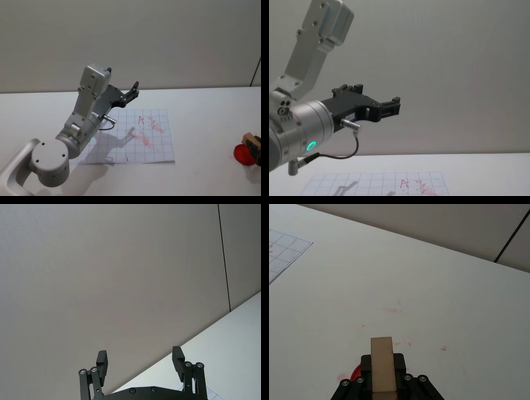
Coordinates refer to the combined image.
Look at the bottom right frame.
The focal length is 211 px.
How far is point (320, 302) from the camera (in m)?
0.283
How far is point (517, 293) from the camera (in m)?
0.338
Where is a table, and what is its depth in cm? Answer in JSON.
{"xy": [430, 301], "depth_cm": 30.9}
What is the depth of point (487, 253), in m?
0.405
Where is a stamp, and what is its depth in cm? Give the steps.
Location: (382, 367)
Endpoints: (371, 370), (394, 369)
Size in pixels = sqrt((394 - 371)^2 + (370 - 369)^2) = 23 px
Real size ≈ 1.6 cm
Depth = focal length * real size / size in pixels = 211 * 1.6 / 23 = 14.7 cm
